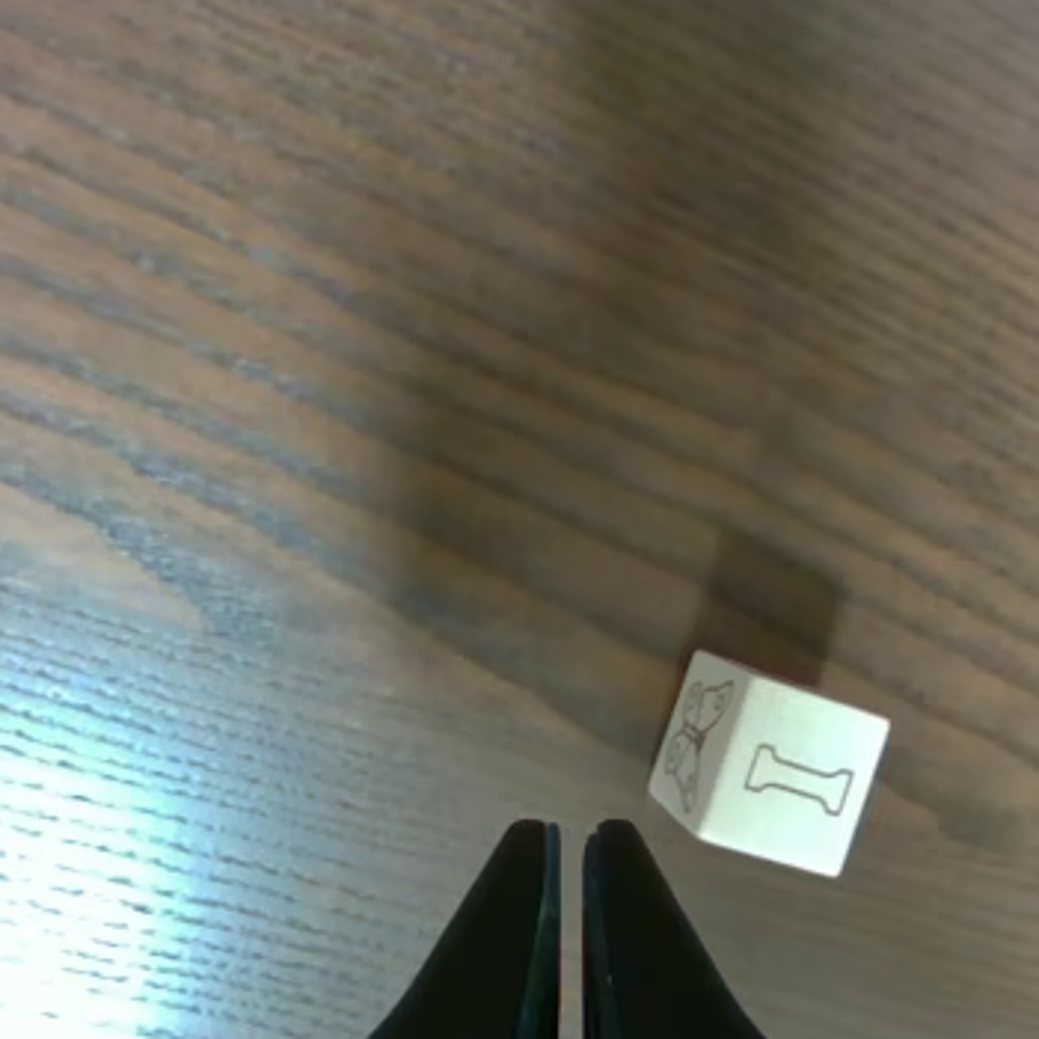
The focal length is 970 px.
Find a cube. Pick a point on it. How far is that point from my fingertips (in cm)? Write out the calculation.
Where the fingertips would meet: at (556, 868), depth: about 9.5 cm
Cube: at (773, 749), depth: about 16.9 cm
Ahead = object depth - fingertip depth = 16.9 - 9.5 = 7.4 cm
Right of the fingertips: about 3.7 cm
Down from the fingertips: about 0.5 cm
Straight-line distance = sqrt(ahead^2 + right^2 + down^2) = sqrt(7.4^2 + 3.7^2 + 0.5^2) = 8.3 cm
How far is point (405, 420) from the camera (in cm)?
18.1
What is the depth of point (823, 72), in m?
0.200
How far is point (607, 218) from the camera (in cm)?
18.9
